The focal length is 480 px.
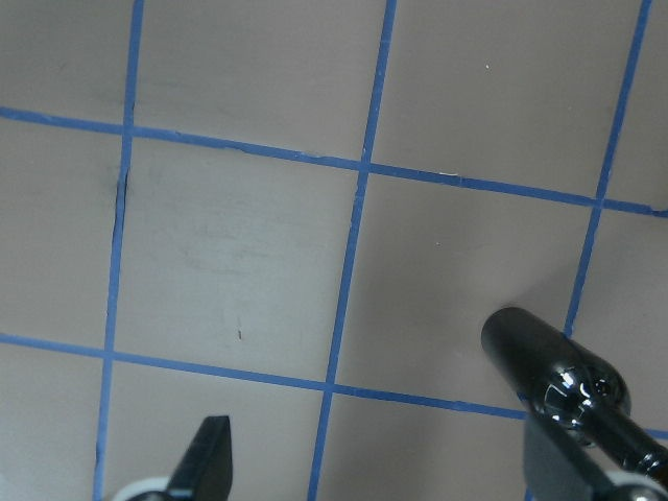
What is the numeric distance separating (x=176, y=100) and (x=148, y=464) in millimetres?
399

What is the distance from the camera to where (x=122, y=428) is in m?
0.54

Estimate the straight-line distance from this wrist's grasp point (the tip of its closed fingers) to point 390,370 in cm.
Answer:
37.2

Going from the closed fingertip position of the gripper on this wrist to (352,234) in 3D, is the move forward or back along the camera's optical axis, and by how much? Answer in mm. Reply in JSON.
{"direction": "forward", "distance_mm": 339}

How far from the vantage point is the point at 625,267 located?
1.647 feet

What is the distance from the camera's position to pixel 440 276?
506 mm

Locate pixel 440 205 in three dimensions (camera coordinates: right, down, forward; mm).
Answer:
(105, -46, 494)

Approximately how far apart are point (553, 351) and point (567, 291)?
0.14m

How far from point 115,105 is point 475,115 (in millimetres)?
359

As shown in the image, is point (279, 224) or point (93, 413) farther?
point (93, 413)

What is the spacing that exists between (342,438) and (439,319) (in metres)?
0.17

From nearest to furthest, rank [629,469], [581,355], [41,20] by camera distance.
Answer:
[629,469], [581,355], [41,20]

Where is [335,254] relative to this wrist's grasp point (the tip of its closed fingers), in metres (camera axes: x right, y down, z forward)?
(-0.015, -0.054, 0.343)

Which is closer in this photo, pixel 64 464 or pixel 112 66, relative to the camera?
pixel 112 66

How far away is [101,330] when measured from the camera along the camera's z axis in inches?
20.40

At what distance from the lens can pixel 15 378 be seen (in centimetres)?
52.8

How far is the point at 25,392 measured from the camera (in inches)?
20.88

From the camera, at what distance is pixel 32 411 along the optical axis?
53.4cm

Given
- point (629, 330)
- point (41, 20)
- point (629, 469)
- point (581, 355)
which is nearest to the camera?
point (629, 469)

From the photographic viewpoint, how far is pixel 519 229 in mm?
497

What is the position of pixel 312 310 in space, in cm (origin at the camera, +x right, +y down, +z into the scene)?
(-2.8, 6.5, 51.3)

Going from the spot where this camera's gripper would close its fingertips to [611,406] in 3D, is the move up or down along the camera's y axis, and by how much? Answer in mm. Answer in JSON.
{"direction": "down", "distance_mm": 52}

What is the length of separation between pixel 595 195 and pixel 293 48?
0.34m

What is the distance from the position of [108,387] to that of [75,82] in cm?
32.1

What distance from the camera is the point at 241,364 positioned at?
1.716 feet

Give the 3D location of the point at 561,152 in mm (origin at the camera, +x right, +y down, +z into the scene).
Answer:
(223, -97, 484)

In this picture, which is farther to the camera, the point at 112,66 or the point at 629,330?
the point at 629,330
